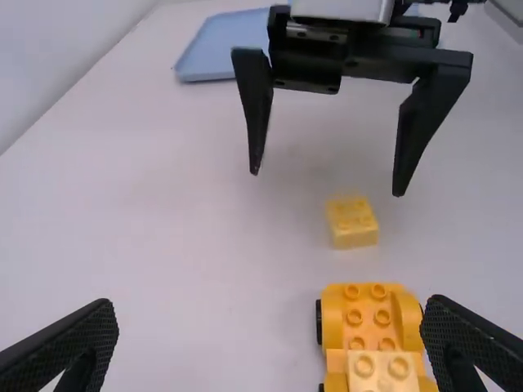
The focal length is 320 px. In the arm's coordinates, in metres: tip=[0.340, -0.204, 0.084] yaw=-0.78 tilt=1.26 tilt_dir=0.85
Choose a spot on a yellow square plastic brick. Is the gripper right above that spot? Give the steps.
Yellow square plastic brick: pixel (353, 225)
Where the gripper would land: below the picture
Offset right in the picture ≈ 0.046 m
Offset up in the picture ≈ 0.111 m
Picture right, in the arm's axes = (cos(yaw), sin(yaw)) = (cos(-0.78), sin(-0.78)) = (0.711, -0.703)
Picture up, in the arm's axes = (-sin(yaw), cos(yaw)) = (0.703, 0.711)
Move = offset right * picture right + offset up * picture up = 0.046 * (0.711, -0.703) + 0.111 * (0.703, 0.711) = (0.111, 0.047) m
New position = tip + move = (0.340, -0.204) + (0.111, 0.047) = (0.451, -0.157) m
Length of the move = sqrt(0.111^2 + 0.047^2) = 0.121 m
Lined up (within 0.02 m)? 0.121 >= 0.02, so no
